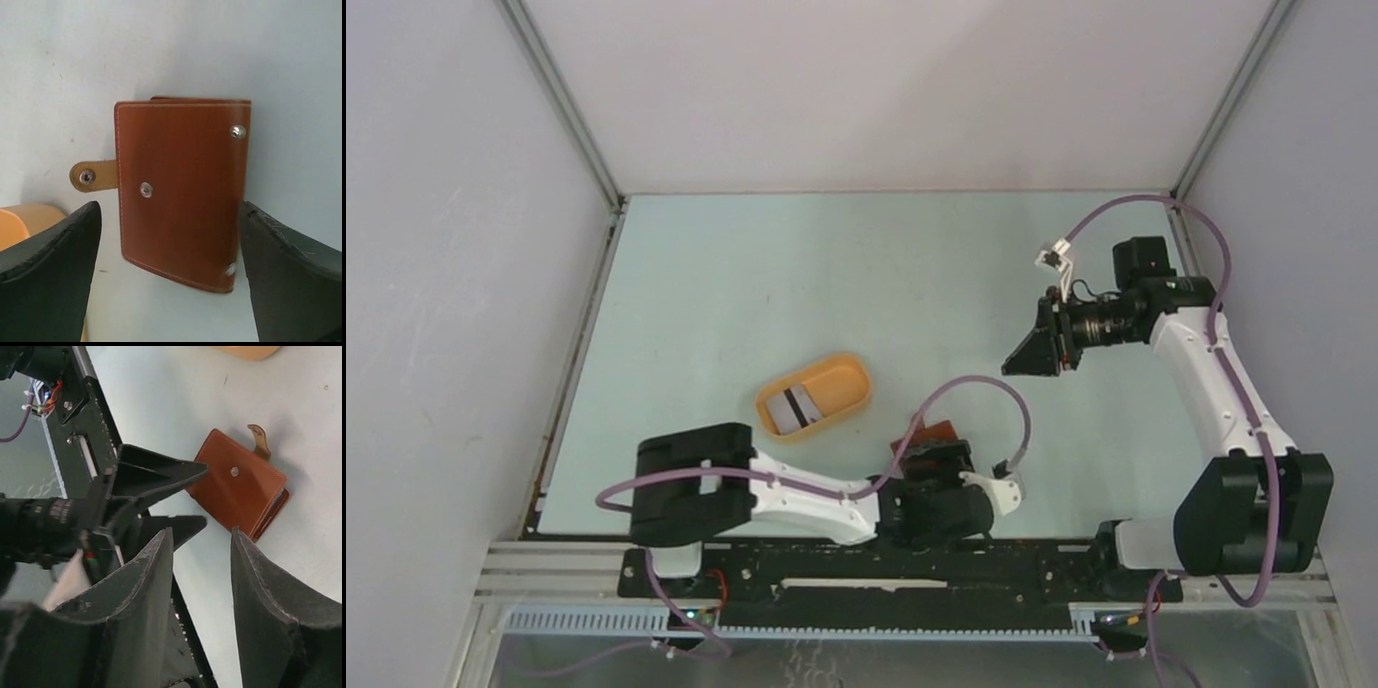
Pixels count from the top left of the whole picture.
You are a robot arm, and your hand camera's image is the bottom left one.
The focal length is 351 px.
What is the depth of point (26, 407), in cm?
61.8
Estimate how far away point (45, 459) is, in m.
0.582
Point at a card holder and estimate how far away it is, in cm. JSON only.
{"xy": [237, 484], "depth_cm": 34.3}
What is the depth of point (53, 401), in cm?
57.5
